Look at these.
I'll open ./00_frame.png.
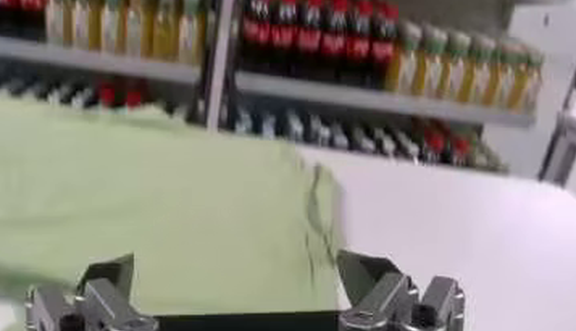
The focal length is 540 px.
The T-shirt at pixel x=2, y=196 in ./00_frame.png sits 0.44 meters from the camera.
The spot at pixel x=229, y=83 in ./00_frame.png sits 1.41 meters from the camera.
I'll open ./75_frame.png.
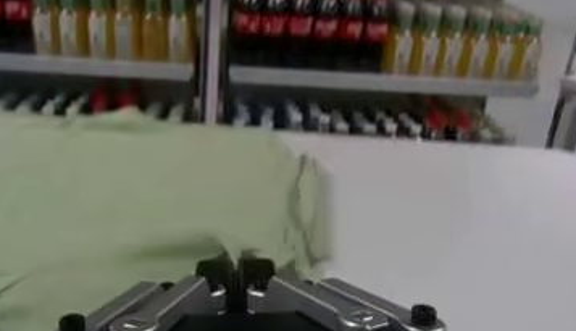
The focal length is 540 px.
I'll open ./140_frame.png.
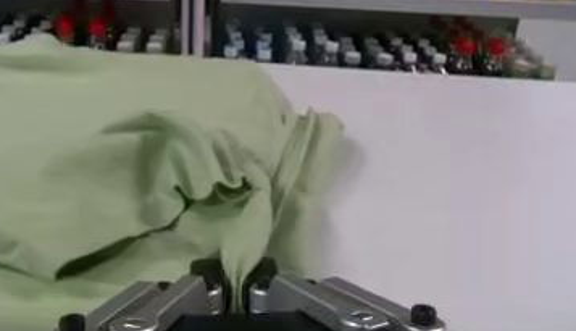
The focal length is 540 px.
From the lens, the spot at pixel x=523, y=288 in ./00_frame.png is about 0.47 meters away.
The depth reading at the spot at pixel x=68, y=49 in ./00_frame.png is 1.41 meters.
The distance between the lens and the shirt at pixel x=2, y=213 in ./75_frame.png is 0.41 meters.
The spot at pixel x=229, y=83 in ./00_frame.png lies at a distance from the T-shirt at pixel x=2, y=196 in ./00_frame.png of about 1.00 meters.
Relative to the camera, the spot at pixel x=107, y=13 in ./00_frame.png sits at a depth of 1.42 meters.
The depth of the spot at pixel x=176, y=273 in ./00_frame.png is 0.39 meters.
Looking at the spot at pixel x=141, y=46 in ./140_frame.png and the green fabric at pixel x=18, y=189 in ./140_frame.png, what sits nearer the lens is the green fabric at pixel x=18, y=189 in ./140_frame.png.
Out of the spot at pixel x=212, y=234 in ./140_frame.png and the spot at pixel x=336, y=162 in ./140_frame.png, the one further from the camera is the spot at pixel x=336, y=162 in ./140_frame.png.
